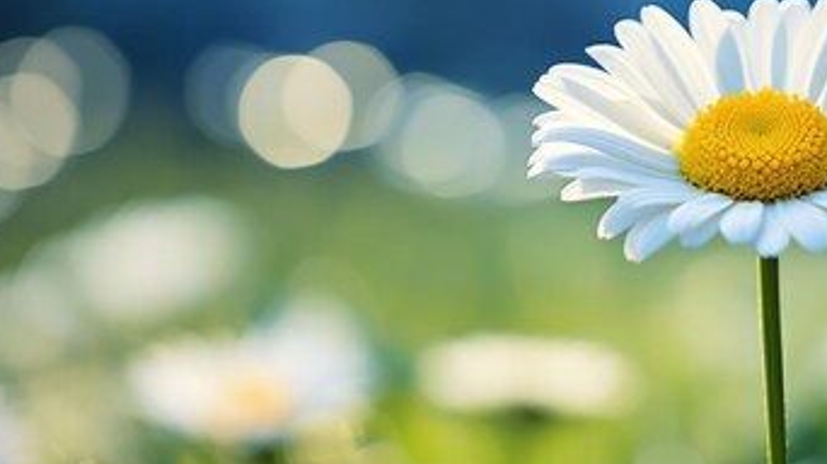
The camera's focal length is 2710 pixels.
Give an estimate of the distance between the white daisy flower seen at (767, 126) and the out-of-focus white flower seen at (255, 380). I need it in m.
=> 0.158 metres.
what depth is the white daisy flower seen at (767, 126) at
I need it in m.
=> 0.274 metres.
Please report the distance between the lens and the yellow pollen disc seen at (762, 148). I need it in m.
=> 0.270 metres.
